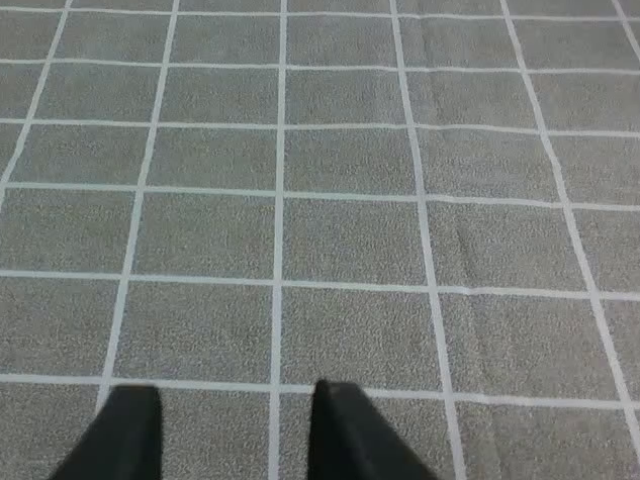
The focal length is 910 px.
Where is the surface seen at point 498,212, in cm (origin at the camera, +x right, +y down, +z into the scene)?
(6.0, -0.9, 32.0)

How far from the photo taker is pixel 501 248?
30.7cm

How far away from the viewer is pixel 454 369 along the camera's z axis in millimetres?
272

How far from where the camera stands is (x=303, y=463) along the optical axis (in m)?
0.246

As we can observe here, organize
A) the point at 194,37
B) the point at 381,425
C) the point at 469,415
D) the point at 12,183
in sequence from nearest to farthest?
1. the point at 381,425
2. the point at 469,415
3. the point at 12,183
4. the point at 194,37

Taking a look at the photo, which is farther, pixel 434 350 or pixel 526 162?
pixel 526 162

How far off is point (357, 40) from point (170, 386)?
191 mm

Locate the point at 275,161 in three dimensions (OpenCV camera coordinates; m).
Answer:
(-0.016, -0.029, 0.331)

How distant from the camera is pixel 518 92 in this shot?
36.9 cm

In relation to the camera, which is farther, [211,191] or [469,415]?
[211,191]

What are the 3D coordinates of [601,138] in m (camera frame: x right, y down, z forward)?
(0.102, -0.037, 0.351)

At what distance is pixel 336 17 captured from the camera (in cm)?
40.2

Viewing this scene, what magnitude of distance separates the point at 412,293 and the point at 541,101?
0.385 feet

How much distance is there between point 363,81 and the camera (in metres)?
0.369

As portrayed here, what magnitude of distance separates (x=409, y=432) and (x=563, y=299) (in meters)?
0.071

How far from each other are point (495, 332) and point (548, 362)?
17mm

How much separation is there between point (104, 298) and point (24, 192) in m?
0.059

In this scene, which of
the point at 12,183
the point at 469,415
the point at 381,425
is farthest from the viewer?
the point at 12,183

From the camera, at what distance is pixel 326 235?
1.005 feet

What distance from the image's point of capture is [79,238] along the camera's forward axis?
0.974 ft

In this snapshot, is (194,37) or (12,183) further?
(194,37)

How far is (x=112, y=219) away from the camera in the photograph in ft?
1.000

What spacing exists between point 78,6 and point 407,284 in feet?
0.684
